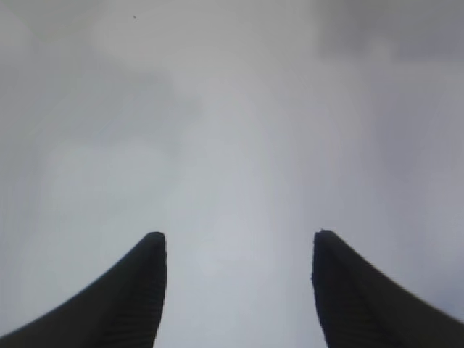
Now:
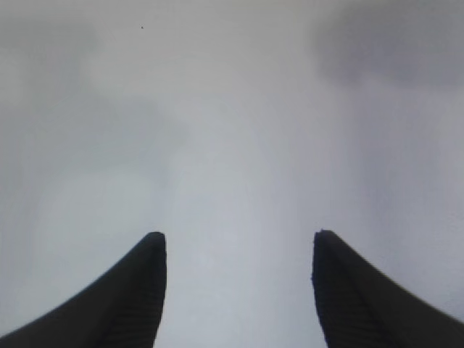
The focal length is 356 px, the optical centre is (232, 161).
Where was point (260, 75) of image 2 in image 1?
[262, 67]
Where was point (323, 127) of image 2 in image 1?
[331, 125]
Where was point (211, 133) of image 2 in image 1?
[210, 132]
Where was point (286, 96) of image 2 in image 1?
[291, 91]
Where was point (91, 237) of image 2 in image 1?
[90, 238]
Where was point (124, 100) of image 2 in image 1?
[117, 96]
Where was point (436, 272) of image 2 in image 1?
[447, 278]
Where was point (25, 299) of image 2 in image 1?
[27, 298]
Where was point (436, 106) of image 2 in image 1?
[456, 101]
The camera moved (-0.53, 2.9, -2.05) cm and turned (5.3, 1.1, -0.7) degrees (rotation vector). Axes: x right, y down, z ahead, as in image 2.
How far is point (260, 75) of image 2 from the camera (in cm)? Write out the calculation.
Same point in image 1: (262, 67)
Lens distortion: small
Without the rotation = (262, 67) rotated by (-5.3, -1.1, 0.7) degrees = (256, 102)
Disparity in y = 102 − 75 = 27 px
Pixels from centre = 102 − 161 = -59 px
Depth = (focal length × move down − pixels from centre × move ahead) / disparity = (356 × 2.9 − (-59) × (-2.05)) / 27 = (1032.4 − 120.95) / 27 = 911.45 / 27 = 33.8 cm
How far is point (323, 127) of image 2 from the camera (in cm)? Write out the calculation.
Same point in image 1: (331, 125)
Lens distortion: small
Without the rotation = (331, 125) rotated by (-5.3, -1.1, 0.7) degrees = (323, 159)
Disparity in y = 159 − 127 = 32 px
Pixels from centre = 159 − 161 = -2 px
Depth = (focal length × move down − pixels from centre × move ahead) / disparity = (356 × 2.9 − (-2) × (-2.05)) / 32 = (1032.4 − 4.1) / 32 = 1028.3 / 32 = 32.1 cm
